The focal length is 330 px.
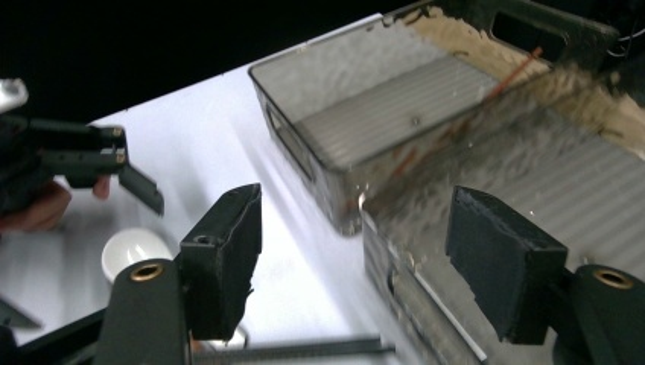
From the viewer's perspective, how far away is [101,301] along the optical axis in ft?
0.808

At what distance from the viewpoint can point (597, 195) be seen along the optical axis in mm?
248

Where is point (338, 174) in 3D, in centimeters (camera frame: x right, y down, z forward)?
(1.0, -0.5, 19.8)

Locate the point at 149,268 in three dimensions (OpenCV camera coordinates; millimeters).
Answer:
(-34, 17, 64)

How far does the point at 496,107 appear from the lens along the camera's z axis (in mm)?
229

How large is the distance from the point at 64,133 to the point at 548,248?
11.04 inches

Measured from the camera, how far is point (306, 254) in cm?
24.9

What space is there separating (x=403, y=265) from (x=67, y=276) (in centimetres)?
27.2

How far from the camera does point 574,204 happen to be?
0.245 meters

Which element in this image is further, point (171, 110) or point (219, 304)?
point (171, 110)

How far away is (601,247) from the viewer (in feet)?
0.728

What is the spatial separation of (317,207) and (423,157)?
9.7 centimetres

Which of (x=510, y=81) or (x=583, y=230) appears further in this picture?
(x=510, y=81)

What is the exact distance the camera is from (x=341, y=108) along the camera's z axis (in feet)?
1.169

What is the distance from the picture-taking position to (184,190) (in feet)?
1.019

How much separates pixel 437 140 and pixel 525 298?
0.538ft

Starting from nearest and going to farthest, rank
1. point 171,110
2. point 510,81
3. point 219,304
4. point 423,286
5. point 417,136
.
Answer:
point 219,304 < point 423,286 < point 417,136 < point 510,81 < point 171,110
